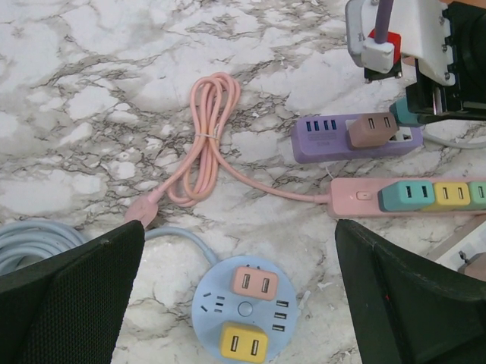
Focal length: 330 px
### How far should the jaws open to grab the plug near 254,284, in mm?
About 27 millimeters.

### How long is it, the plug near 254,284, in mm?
About 41 millimeters.

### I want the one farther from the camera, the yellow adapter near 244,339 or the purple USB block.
The purple USB block.

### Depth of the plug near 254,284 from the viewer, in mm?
About 296 millimeters.

